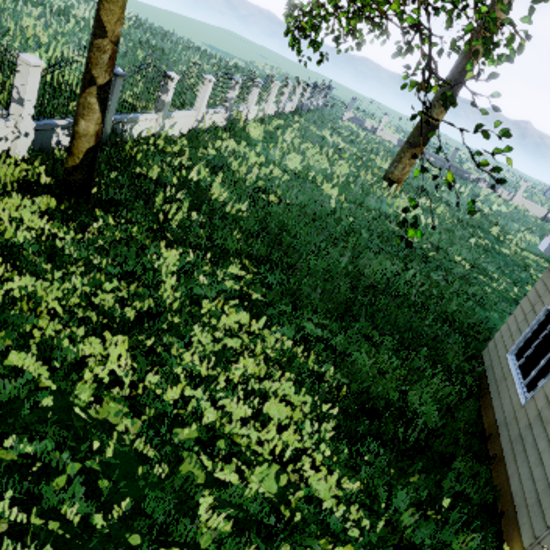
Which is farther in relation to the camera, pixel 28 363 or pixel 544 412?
pixel 544 412

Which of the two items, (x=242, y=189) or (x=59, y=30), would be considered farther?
(x=59, y=30)

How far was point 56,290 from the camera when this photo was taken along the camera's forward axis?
7816 mm

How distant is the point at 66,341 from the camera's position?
683cm

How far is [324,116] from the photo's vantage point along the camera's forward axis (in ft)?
137

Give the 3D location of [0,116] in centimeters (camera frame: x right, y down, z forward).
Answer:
(-607, -348, 1106)

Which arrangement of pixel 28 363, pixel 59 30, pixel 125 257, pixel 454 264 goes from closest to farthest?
pixel 28 363
pixel 125 257
pixel 454 264
pixel 59 30

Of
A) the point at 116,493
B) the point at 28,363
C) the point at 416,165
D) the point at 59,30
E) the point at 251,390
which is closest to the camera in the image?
the point at 116,493

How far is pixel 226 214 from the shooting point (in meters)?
13.7

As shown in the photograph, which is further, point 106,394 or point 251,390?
point 251,390

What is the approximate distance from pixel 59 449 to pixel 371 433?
467 centimetres

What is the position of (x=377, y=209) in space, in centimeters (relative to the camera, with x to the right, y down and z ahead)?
(437, -273, 2157)

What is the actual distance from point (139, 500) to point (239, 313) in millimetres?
4321

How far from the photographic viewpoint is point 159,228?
11060 mm

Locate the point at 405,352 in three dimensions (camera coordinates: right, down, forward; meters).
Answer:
(2.88, 1.75, 11.01)

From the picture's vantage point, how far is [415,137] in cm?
2480

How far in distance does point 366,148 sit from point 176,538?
106 ft

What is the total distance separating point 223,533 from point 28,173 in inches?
352

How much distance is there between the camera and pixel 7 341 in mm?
6806

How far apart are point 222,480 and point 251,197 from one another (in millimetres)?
10656

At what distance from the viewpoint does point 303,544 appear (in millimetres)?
5685

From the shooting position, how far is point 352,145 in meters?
33.0

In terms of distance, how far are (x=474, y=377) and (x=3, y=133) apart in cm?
1171
